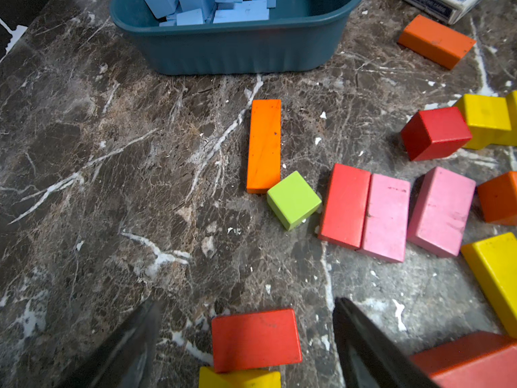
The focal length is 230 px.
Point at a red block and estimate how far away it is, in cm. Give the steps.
Pixel: (255, 340)
Endpoints: (212, 345), (298, 335)
Size in the image = sqrt((298 - 212)^2 + (345 - 335)^2) = 87 px
True size: about 5.9 cm
Distance from the camera = focal length * true size / size in the image = 230 * 5.9 / 87 = 15.6 cm
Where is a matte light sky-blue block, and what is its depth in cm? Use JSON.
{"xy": [167, 0], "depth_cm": 27.3}
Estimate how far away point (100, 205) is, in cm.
22.3
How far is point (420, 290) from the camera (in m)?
0.17
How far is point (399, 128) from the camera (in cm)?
21.5
